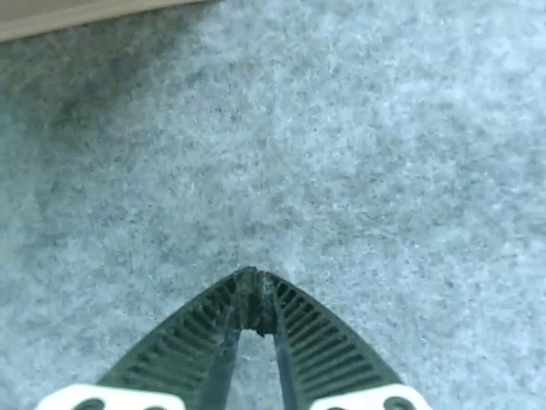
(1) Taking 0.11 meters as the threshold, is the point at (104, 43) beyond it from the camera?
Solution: yes
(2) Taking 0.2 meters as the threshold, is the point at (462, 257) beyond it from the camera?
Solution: no
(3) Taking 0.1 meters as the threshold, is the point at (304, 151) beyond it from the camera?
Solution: yes
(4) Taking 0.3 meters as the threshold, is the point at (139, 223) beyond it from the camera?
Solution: no
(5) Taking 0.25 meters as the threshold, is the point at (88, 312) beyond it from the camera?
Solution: no
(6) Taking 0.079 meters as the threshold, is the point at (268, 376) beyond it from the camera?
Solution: yes
